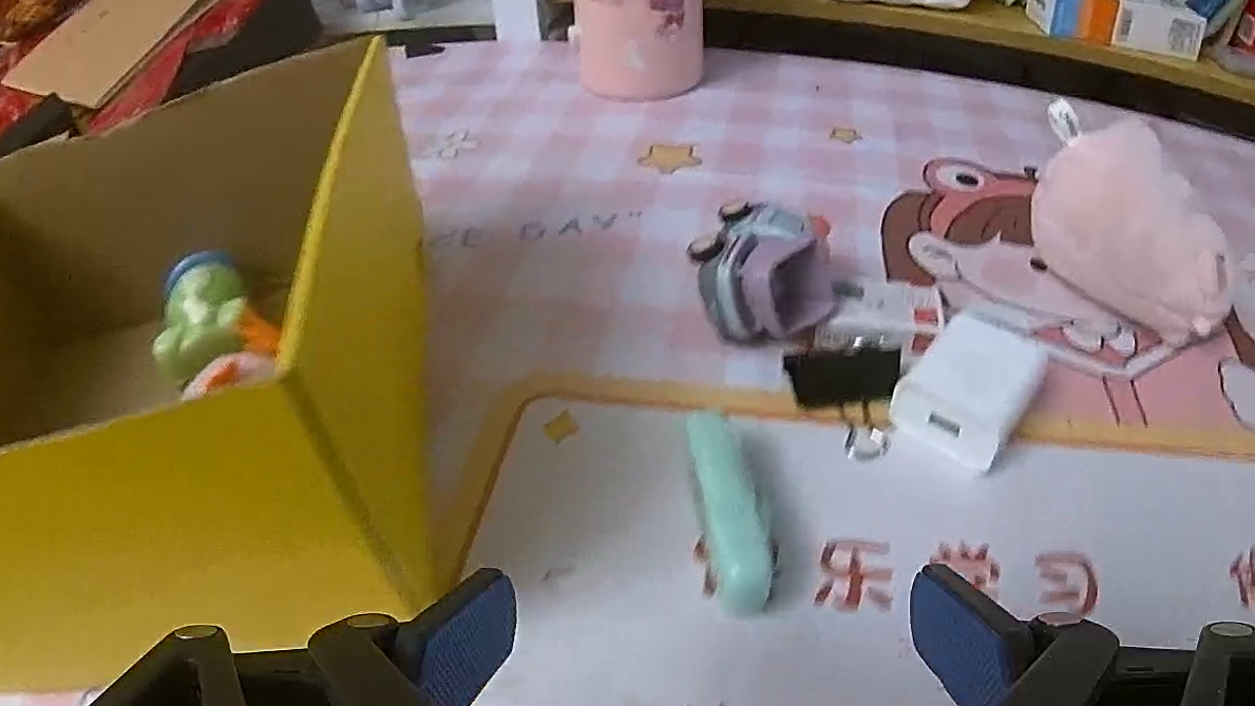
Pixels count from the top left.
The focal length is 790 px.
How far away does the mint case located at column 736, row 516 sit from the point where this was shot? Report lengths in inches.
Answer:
9.3in
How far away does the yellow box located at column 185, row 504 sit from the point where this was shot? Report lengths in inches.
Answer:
6.0in
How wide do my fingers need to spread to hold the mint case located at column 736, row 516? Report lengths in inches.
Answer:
0.8in
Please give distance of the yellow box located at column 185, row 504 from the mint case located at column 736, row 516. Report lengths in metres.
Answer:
0.156m
